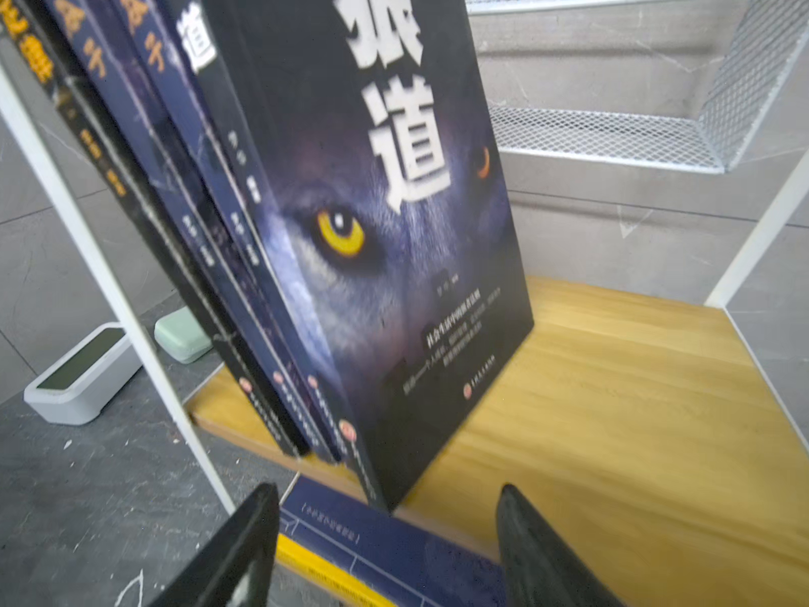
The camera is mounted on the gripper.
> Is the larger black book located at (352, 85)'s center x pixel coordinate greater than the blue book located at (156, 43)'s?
yes
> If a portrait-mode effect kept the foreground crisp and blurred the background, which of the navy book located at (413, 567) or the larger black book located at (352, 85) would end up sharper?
the larger black book
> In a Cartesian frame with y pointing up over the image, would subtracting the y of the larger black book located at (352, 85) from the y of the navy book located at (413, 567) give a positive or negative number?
negative
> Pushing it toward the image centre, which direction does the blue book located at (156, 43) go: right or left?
right
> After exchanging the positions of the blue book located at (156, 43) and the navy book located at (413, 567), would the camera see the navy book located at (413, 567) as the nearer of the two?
yes
